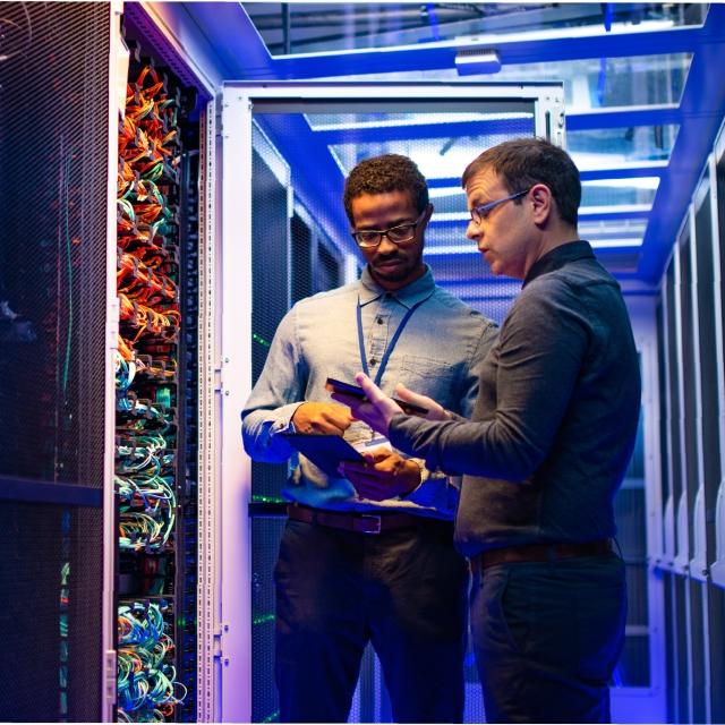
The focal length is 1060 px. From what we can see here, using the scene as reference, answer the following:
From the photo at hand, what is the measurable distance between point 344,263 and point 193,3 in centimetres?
95

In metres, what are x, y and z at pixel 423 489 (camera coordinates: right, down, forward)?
(0.15, 0.31, 2.57)

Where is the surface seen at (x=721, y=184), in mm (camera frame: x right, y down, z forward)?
(1625, -809, 4797)

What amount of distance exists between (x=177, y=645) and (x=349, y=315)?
131cm

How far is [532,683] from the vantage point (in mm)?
1890

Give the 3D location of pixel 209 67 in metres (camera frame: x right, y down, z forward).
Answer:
(-0.53, -1.01, 3.63)

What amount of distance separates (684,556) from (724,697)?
1.96 metres

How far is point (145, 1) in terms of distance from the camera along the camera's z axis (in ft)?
10.1

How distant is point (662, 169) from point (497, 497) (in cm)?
423

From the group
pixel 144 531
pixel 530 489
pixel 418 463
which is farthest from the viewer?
pixel 144 531

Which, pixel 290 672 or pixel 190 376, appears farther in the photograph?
pixel 190 376

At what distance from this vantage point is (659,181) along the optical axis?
6035 millimetres

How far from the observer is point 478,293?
138 inches

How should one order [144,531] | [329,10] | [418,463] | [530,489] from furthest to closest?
1. [329,10]
2. [144,531]
3. [418,463]
4. [530,489]

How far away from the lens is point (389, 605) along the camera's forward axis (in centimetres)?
254

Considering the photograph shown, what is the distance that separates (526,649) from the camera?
6.23 ft

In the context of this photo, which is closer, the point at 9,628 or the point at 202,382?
the point at 9,628

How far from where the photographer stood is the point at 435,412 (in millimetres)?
2295

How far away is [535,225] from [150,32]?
1.64 metres

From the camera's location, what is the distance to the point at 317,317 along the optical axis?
283 centimetres

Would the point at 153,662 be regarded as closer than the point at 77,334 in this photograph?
No

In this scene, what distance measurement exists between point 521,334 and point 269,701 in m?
2.02

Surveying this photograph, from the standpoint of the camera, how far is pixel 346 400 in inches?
88.6
